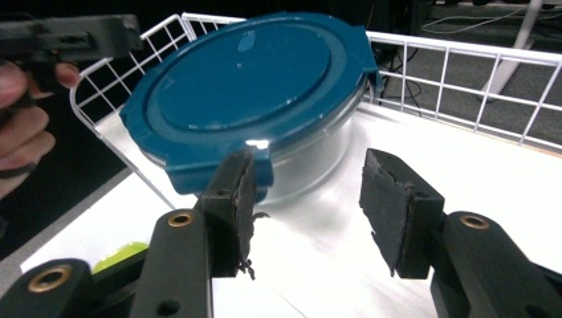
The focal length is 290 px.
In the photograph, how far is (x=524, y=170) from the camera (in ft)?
0.54

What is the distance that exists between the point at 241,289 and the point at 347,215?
0.805 feet

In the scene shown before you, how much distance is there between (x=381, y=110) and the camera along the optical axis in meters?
0.22

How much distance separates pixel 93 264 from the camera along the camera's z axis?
0.44 m

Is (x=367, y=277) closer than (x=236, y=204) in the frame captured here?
No

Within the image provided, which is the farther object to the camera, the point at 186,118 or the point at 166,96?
the point at 166,96

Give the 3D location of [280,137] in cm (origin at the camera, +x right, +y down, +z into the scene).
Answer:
(0.0, -1.0, 13.0)

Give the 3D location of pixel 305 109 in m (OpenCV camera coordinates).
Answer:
(0.012, -0.024, 0.138)

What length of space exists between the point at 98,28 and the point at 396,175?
0.18 metres

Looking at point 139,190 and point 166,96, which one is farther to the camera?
point 139,190

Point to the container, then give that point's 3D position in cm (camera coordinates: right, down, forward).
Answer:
(253,73), at (-1.6, -5.0, 16.8)

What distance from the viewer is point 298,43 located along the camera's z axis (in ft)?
0.59

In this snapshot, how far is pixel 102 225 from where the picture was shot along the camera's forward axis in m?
0.49

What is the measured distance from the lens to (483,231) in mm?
62

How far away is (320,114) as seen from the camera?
0.13 meters

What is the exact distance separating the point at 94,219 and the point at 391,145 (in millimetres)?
516

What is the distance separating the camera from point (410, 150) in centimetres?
19.4

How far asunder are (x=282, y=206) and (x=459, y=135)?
0.13 m
